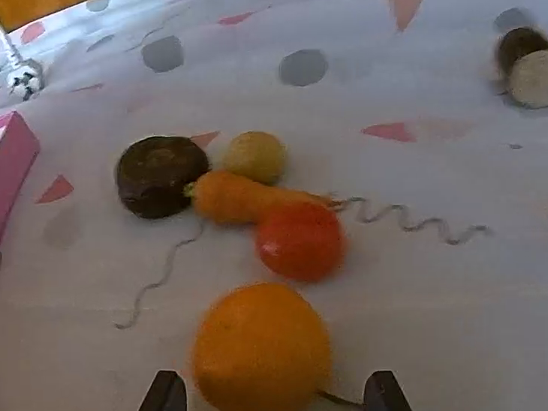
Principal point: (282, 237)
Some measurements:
1. Estimate where the orange carrot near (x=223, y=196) is relative to the camera in 3D, returning x, y, z in centimetres with axes x right, y down, z forward.
-2.0, -2.4, 17.9
